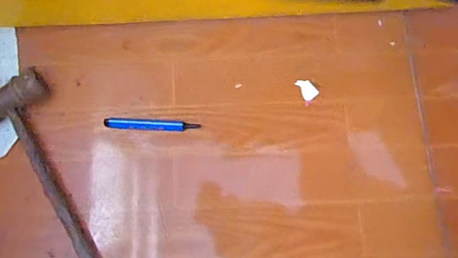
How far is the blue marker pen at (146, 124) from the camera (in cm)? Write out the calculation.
Opposite edges: (103, 123), (200, 126)
Actual span across the view: about 11.6 cm
Apparent span = sqrt((200 - 103)^2 + (126 - 123)^2) = 97 px
Focal length: about 410 px
Distance = focal length * actual span / apparent span = 410 * 11.6 / 97 = 49.0 cm
